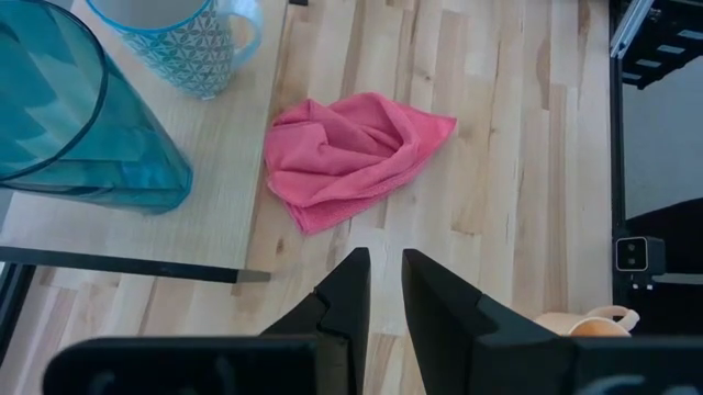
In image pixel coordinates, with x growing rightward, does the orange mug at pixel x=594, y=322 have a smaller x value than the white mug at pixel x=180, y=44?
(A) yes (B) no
B
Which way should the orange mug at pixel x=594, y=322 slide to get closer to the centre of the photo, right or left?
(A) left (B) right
A
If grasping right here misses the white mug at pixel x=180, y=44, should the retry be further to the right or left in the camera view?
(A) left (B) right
A
